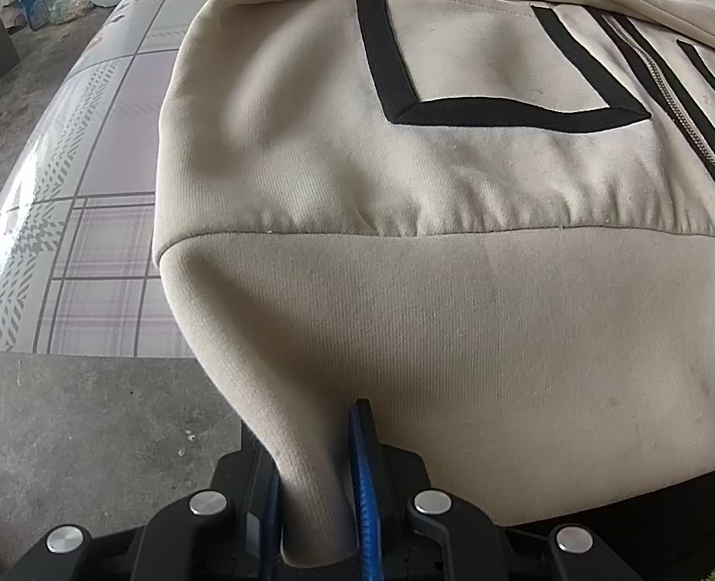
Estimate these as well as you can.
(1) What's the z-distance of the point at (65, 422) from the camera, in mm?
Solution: 564
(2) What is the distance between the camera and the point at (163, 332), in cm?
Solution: 12.5
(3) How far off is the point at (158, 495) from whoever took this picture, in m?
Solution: 0.528
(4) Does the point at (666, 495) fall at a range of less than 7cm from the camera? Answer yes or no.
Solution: No.
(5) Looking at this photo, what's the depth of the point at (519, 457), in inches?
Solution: 4.7
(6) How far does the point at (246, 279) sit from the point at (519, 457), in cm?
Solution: 9.0
